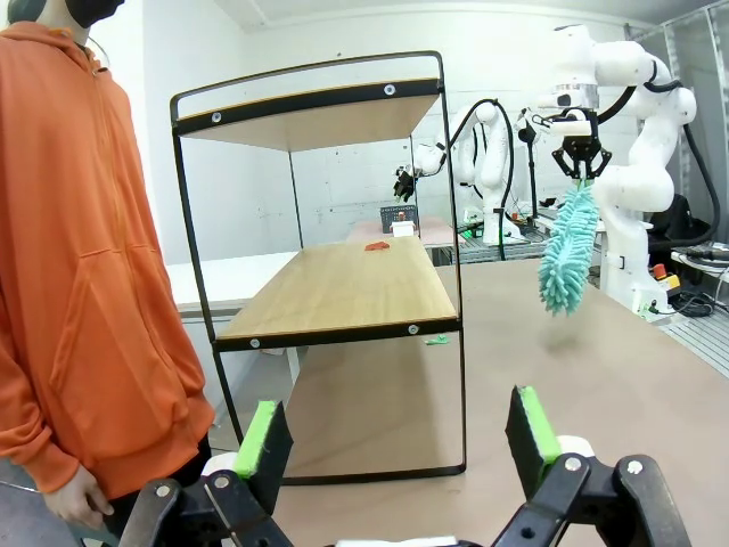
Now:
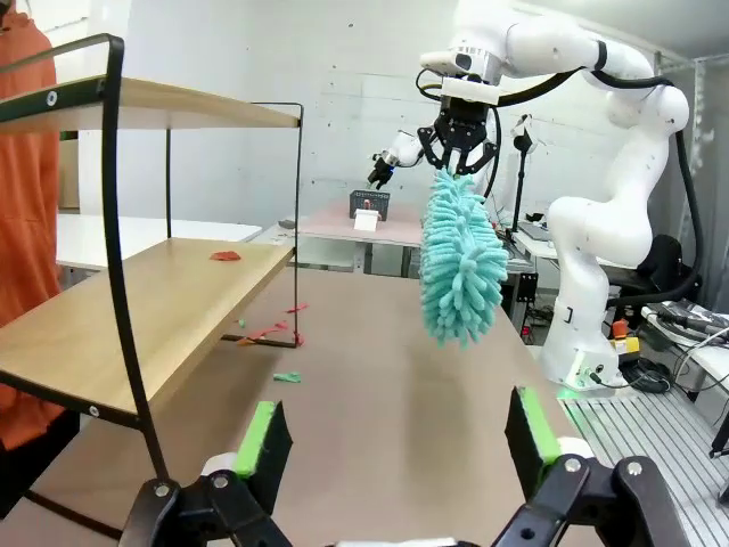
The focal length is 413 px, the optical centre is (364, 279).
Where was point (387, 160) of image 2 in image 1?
[411, 172]
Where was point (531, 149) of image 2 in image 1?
[536, 139]
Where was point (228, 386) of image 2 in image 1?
[393, 358]
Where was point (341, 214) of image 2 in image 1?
[375, 231]
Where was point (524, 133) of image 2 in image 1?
[526, 126]
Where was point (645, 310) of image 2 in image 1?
[674, 254]
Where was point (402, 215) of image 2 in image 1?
[426, 223]
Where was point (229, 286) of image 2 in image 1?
[408, 259]
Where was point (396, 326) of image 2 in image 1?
[494, 295]
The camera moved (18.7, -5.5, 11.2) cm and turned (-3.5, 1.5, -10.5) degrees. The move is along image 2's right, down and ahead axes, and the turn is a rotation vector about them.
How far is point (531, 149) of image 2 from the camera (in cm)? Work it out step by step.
Match in image 1: (536, 139)
Lens distortion: too large to triangulate
Depth by eye ≈ 205.7 cm
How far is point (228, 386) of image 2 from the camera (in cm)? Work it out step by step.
Match in image 1: (393, 358)
Lens distortion: too large to triangulate
Depth by eye ≈ 51.1 cm
